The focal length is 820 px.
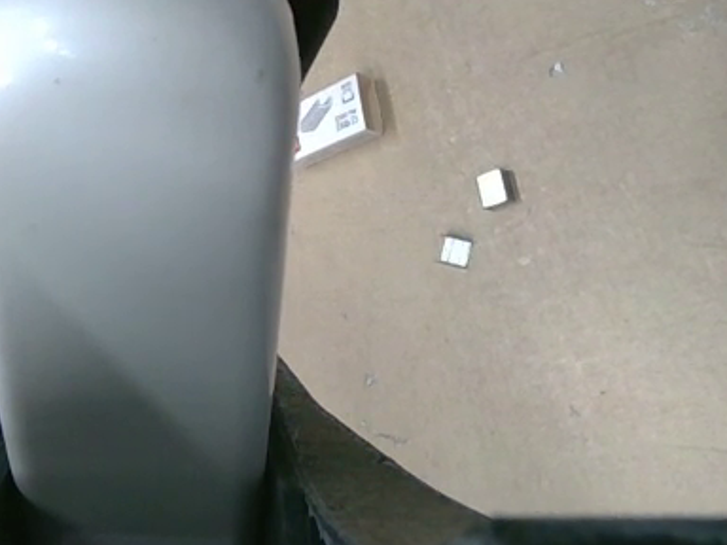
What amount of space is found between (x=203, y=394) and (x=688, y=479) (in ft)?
0.914

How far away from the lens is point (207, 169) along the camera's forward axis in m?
0.063

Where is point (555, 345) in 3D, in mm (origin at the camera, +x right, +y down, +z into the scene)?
(75, 29, 352)

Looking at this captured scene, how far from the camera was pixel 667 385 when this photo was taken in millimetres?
326

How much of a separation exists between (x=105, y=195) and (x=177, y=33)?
0.014 m

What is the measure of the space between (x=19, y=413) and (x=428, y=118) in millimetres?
336

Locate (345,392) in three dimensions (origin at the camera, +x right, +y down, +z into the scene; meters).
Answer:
(-0.011, 0.059, 0.415)

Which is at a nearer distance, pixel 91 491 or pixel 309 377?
pixel 91 491

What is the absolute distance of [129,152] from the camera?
0.061 metres

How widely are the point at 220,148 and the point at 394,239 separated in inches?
13.44

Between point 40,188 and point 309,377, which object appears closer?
point 40,188

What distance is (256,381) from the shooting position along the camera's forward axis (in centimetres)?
8.1

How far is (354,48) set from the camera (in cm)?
42.5

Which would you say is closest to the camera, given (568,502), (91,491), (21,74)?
(21,74)

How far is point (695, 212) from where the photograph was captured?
324 millimetres

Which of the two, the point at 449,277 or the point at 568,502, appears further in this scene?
the point at 449,277

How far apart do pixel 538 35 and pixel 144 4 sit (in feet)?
1.083

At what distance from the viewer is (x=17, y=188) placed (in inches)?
2.41

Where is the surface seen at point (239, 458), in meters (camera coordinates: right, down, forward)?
(-0.014, 0.020, 0.088)

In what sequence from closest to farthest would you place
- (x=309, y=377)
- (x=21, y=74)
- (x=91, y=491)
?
(x=21, y=74) → (x=91, y=491) → (x=309, y=377)

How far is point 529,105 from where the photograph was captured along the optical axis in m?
0.366

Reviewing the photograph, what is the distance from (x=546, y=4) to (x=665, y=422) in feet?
0.579

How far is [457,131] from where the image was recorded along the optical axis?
387mm
